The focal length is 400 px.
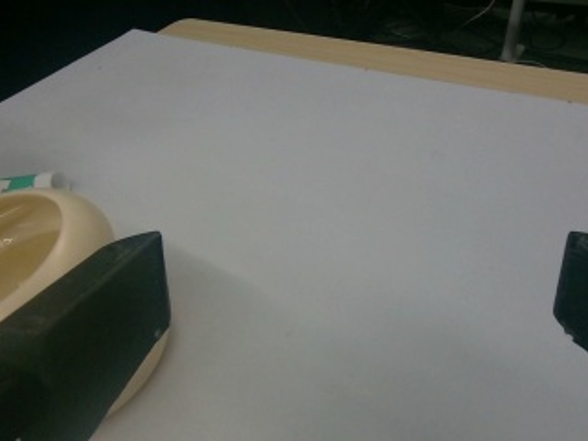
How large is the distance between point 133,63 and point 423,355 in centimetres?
51.3

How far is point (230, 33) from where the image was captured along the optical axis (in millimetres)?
602

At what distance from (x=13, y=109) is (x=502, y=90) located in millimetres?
559

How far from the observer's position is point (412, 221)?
0.277 meters

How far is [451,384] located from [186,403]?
0.142 metres

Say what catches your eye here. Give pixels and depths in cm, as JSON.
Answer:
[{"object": "pot", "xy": [21, 267], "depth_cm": 23.9}]

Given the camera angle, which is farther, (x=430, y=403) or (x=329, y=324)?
(x=329, y=324)

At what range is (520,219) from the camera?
0.261 metres

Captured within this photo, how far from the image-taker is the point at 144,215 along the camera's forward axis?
331 mm

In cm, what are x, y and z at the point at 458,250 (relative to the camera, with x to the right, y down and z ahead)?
(10.7, 2.0, 25.4)

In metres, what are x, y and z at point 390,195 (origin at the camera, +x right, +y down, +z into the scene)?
(0.073, -0.019, 0.298)

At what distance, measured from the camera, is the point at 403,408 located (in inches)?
7.79

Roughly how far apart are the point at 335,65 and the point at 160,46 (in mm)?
265

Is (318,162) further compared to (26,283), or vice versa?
(318,162)

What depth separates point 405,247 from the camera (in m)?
0.264

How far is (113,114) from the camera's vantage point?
454mm

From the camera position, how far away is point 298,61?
46.8 centimetres

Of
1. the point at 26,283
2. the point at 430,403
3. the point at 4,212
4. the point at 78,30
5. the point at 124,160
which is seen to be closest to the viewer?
the point at 26,283
